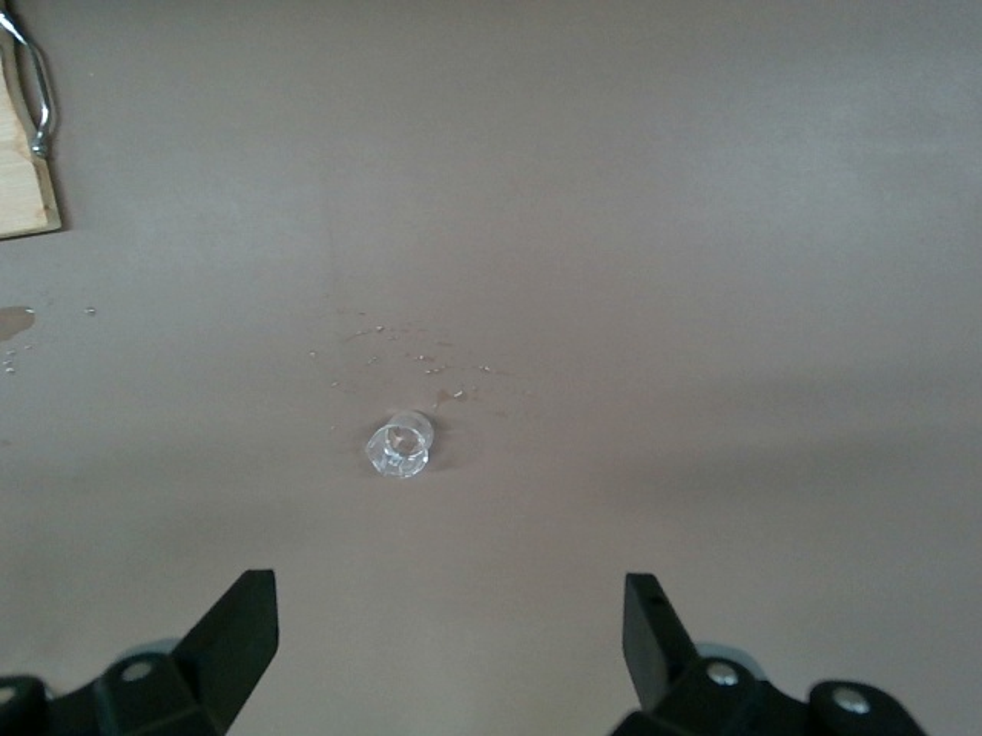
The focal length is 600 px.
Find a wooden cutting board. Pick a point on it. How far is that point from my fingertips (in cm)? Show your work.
Where the fingertips would meet: pixel (455, 586), depth: about 16.4 cm
Wooden cutting board: pixel (23, 167), depth: about 50.5 cm
Forward = object depth - fingertip depth = 50.5 - 16.4 = 34.1 cm
Right of the fingertips: about -39.3 cm
Down from the fingertips: about -23.4 cm
Distance = sqrt(forward^2 + right^2 + down^2) = sqrt(34.1^2 + (-39.3)^2 + (-23.4)^2) = 57.1 cm
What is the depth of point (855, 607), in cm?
56.9
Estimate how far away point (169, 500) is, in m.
0.569
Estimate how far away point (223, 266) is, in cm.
53.2
